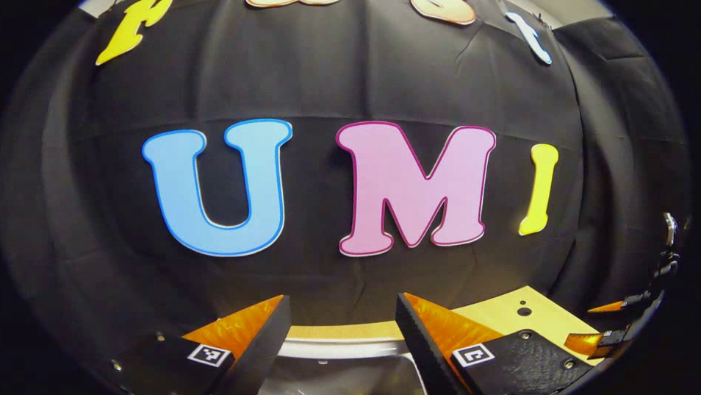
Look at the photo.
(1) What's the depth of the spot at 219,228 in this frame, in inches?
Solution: 16.7in
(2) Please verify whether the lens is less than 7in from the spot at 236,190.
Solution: no
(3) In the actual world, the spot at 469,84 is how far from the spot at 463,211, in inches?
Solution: 13.3in
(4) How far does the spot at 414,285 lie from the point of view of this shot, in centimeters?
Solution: 54.7cm
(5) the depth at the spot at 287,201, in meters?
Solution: 0.444m
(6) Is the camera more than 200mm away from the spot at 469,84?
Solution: yes
